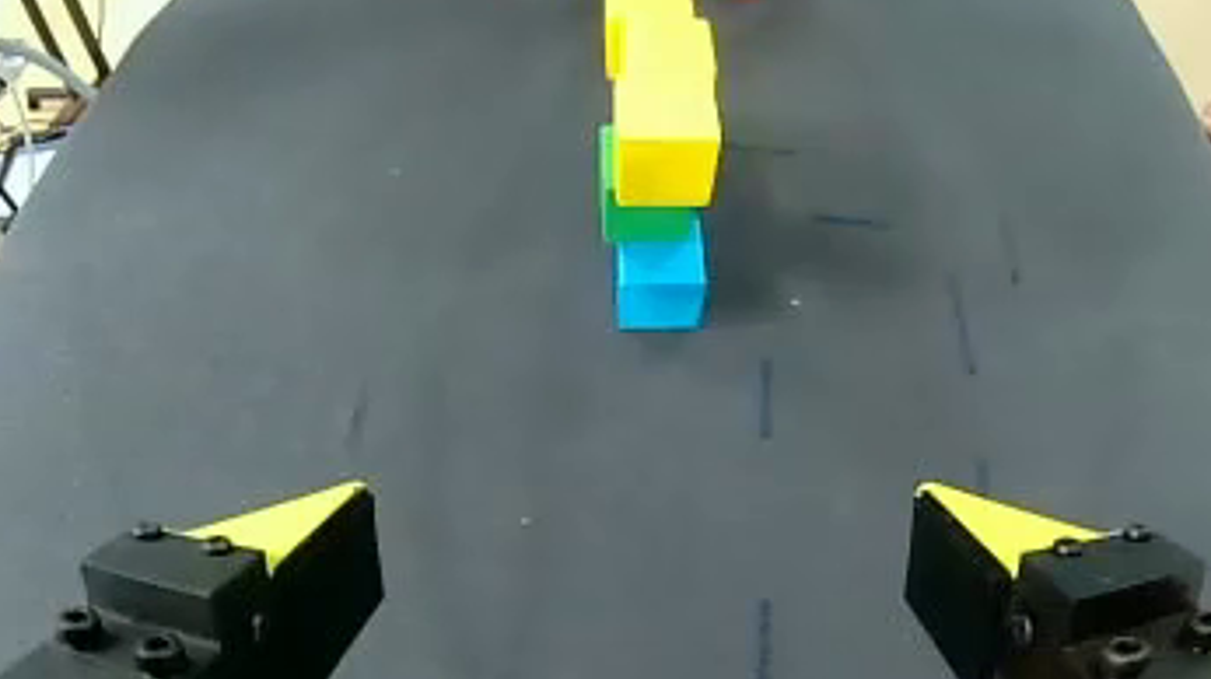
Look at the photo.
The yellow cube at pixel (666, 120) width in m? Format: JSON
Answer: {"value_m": 0.031}
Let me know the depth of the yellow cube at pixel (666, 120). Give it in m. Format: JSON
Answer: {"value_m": 0.216}
